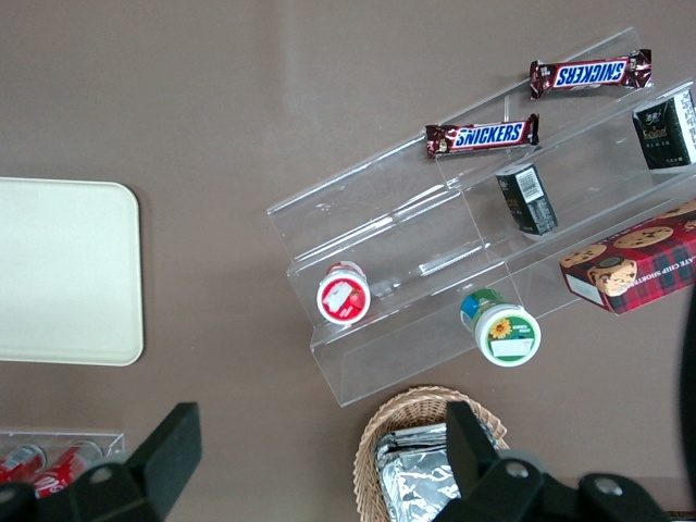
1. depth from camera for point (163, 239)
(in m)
0.585 metres.
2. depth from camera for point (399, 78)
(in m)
0.543 metres.
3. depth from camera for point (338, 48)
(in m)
0.539 metres.
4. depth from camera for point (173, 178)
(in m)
0.570 metres.
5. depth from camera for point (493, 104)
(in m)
0.544 metres.
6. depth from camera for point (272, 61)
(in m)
0.543 metres.
